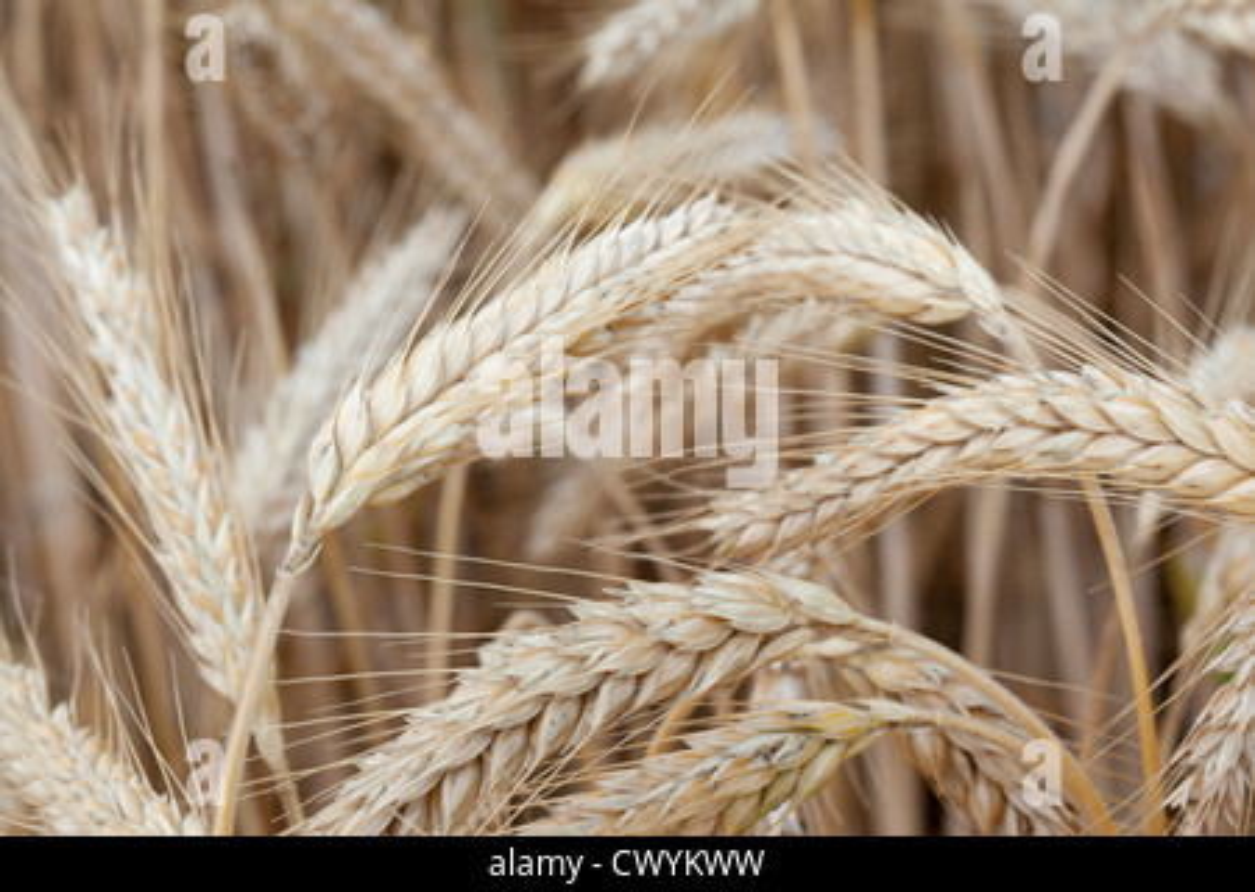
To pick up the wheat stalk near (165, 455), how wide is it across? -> About 15 mm.
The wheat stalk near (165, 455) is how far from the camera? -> About 303 mm.
